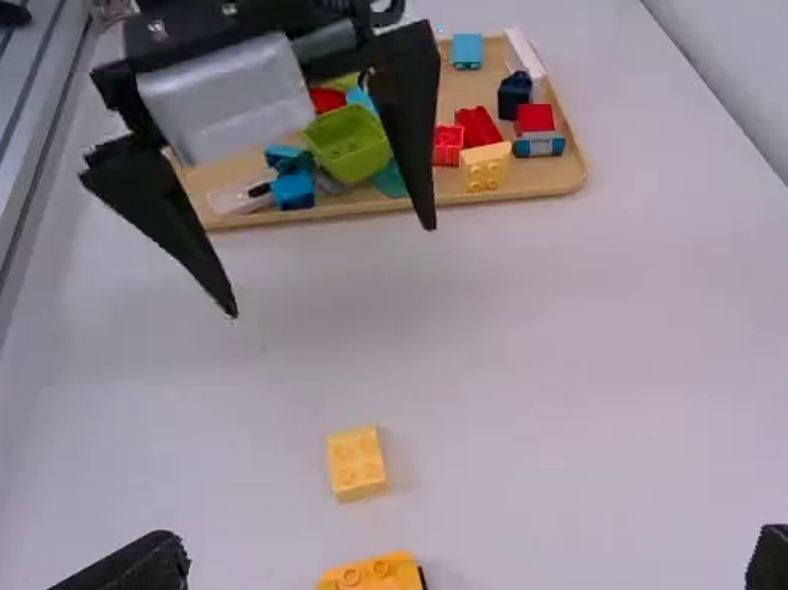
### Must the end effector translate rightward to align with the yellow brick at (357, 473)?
No

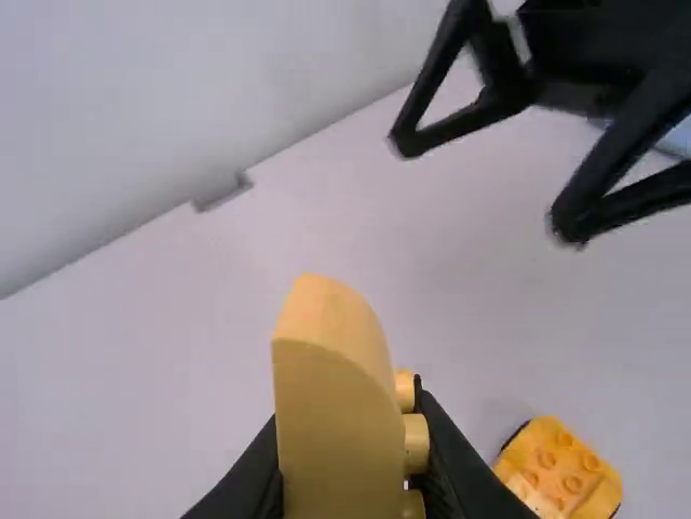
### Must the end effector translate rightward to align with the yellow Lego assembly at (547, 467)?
Yes

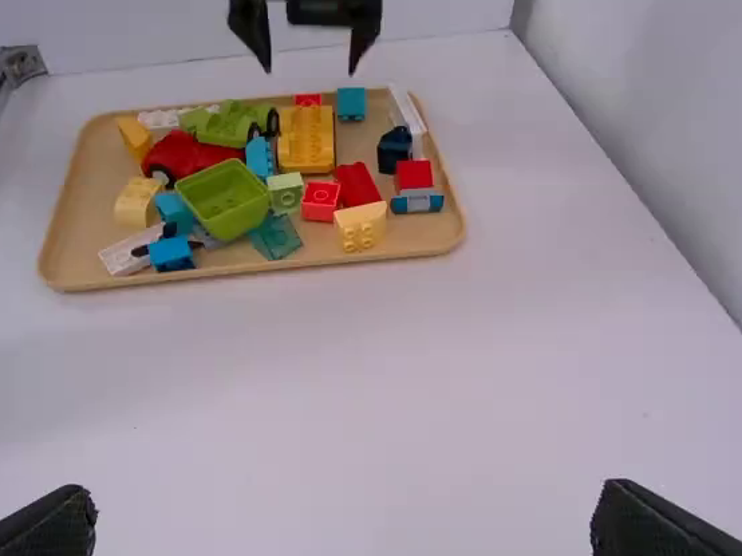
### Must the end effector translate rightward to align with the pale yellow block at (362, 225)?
Yes

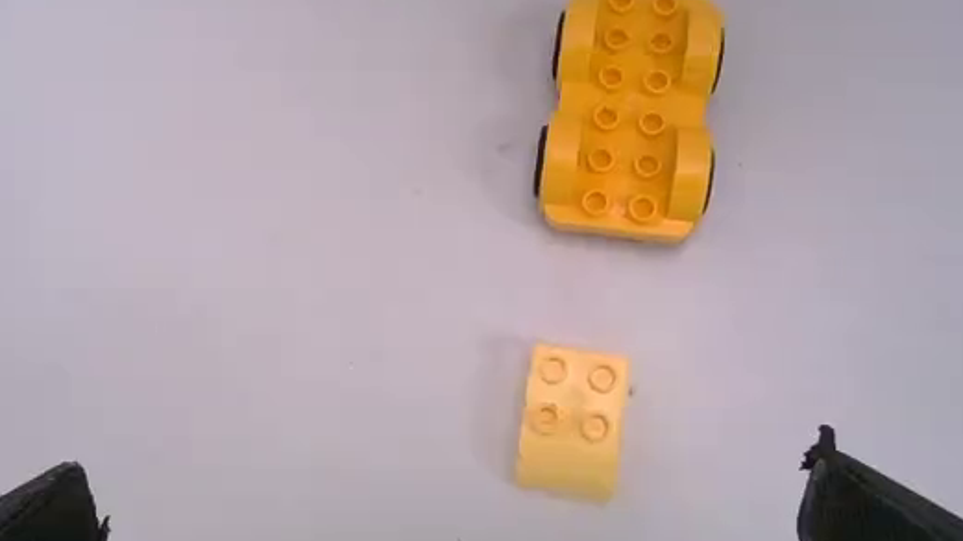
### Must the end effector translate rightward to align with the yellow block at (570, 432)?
Yes

